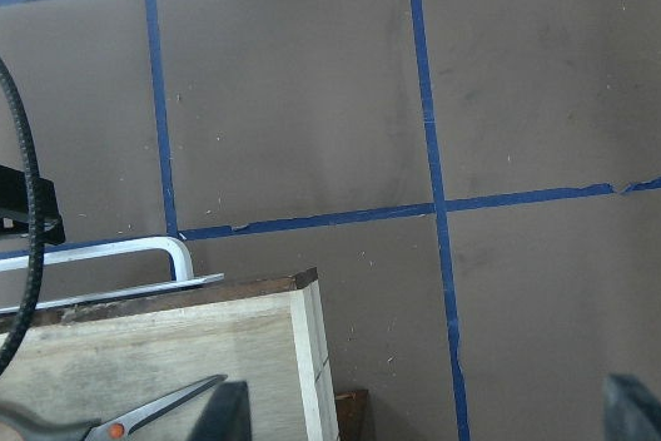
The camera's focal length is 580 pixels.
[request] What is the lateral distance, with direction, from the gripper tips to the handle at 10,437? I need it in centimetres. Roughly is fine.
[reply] left 27
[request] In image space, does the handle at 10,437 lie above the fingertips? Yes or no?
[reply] No
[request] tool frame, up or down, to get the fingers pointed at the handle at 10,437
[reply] down
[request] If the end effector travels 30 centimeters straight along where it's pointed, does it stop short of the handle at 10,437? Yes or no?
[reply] No
